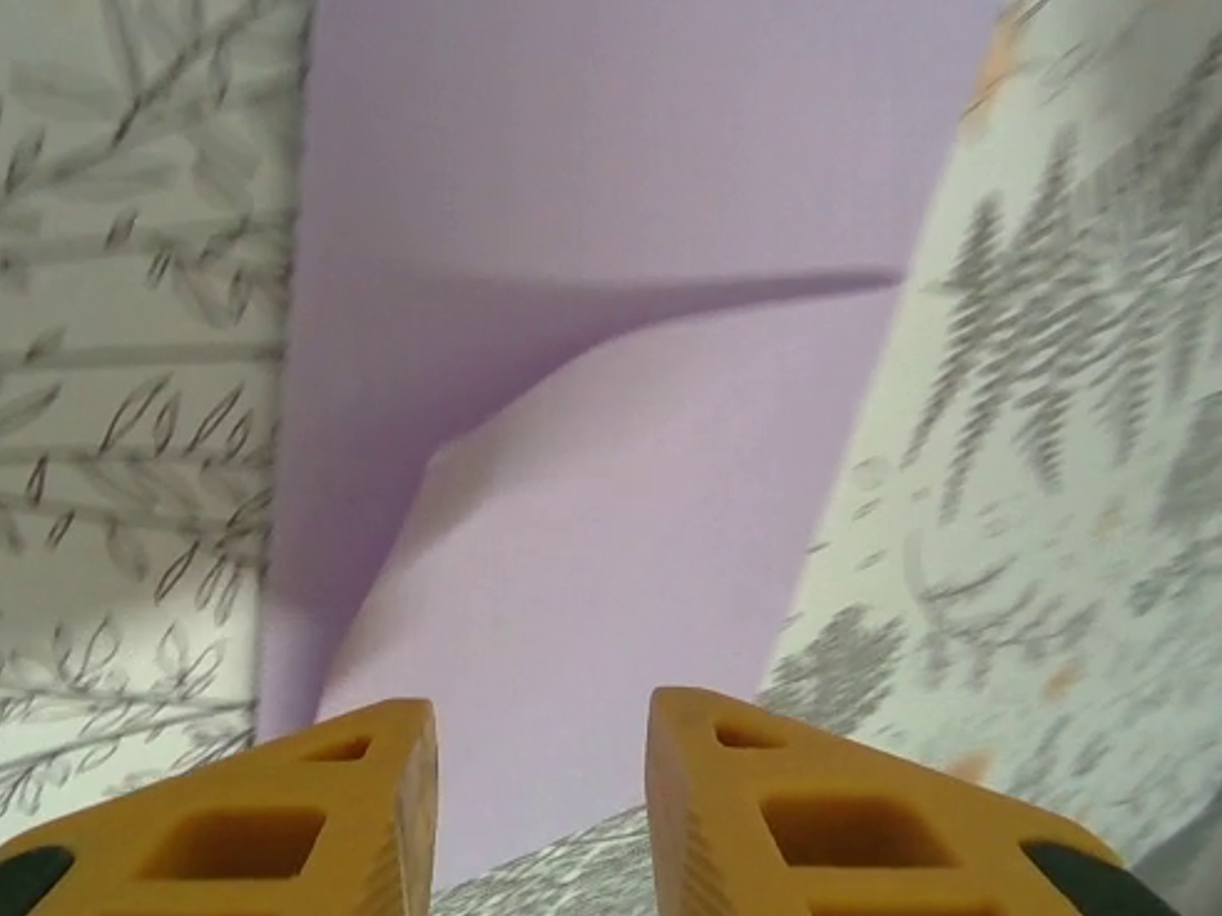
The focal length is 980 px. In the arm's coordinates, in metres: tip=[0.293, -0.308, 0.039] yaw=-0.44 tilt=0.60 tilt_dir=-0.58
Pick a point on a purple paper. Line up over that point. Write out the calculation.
Purple paper: at (650, 36)
Where the gripper would land: (397, 573)
Error right in the image ≈ 0.034 m
Error up in the image ≈ 0.057 m
Image right, in the arm's axes = (cos(yaw), sin(yaw)) = (cos(-0.44), sin(-0.44)) = (0.905, -0.426)
Image up, in the arm's axes = (-sin(yaw), cos(yaw)) = (0.426, 0.905)
Move = error right × image right + error up × image up = 0.034 × (0.905, -0.426) + 0.057 × (0.426, 0.905) = (0.055, 0.037) m
Goal = tip + move = (0.293, -0.308) + (0.055, 0.037) = (0.348, -0.271) m
Distance to move = √(0.055² + 0.037²) = 0.066 m
Lined up before the move (within 0.02 m)? 0.066 ≥ 0.02, so no
